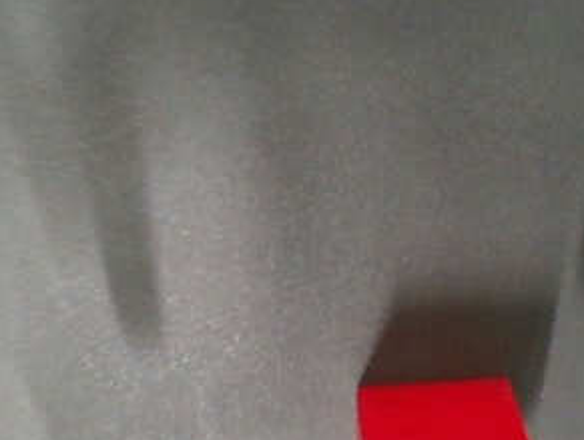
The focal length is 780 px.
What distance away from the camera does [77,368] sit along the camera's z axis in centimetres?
17.0

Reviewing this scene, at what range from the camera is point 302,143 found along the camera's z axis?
5.65 inches

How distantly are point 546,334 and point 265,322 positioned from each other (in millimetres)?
62

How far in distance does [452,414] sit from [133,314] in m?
0.070

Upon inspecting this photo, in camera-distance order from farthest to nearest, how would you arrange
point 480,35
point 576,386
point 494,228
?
point 576,386, point 494,228, point 480,35

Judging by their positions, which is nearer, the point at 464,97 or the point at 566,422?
the point at 464,97

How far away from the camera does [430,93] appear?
13.8 centimetres

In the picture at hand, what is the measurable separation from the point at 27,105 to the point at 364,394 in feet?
0.298

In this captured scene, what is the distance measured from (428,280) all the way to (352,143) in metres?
0.035

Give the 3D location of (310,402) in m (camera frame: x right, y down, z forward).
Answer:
(0.004, 0.042, 0.177)

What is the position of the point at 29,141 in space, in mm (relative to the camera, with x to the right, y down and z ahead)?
(-46, -14, 143)

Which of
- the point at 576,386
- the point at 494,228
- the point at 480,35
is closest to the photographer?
the point at 480,35

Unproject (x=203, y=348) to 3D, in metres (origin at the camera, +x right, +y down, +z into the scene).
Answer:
(-0.019, 0.028, 0.168)

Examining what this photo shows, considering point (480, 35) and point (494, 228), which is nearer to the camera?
point (480, 35)

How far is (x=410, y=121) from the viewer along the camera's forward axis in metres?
0.141

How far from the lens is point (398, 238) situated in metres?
0.154

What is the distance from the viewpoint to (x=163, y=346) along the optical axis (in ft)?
0.550

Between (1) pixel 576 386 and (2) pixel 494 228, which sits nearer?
(2) pixel 494 228

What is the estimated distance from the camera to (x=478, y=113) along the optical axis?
0.140 metres

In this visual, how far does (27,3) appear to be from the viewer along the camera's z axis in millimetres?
131

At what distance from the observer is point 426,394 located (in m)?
0.169

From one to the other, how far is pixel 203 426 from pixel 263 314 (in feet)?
0.116

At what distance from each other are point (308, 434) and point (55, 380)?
2.28 inches
